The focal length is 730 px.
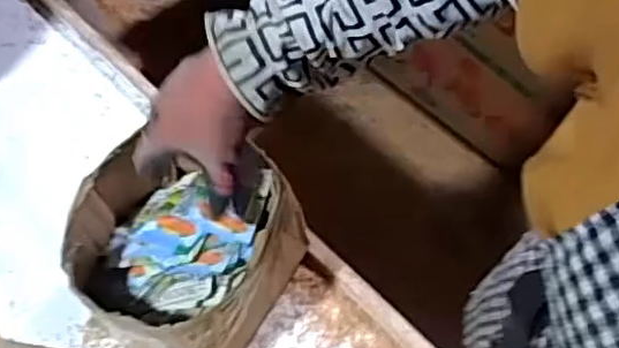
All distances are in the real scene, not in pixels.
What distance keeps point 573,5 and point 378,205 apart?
3.485 feet

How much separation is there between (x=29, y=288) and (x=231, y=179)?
0.901 feet

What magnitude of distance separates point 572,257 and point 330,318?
1.233 feet

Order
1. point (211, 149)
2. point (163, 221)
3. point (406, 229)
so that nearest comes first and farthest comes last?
point (211, 149) < point (163, 221) < point (406, 229)

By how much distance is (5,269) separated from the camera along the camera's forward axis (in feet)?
2.30

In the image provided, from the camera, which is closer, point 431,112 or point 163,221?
point 163,221

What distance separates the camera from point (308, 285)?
68.7cm

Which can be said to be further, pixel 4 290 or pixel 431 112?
pixel 431 112

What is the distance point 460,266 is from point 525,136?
1.054 ft

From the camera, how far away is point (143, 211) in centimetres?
67.0

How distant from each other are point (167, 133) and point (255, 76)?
0.294 ft

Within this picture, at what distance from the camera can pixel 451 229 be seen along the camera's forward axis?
138.7 cm

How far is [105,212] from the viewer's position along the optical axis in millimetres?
652

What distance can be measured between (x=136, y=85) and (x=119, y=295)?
28.5 cm

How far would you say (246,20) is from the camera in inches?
19.01

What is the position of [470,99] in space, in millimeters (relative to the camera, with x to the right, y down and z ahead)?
(321, -148, 1446)

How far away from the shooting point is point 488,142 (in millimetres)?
1460

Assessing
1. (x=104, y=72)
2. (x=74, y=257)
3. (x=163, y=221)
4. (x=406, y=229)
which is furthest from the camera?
(x=406, y=229)

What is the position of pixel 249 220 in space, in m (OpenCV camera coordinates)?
(-0.050, 0.039, 0.611)

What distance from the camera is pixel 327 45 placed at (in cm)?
47.9

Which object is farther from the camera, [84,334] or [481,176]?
[481,176]

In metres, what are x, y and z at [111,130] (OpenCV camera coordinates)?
(-0.214, -0.047, 0.792)

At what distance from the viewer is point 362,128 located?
142.0cm
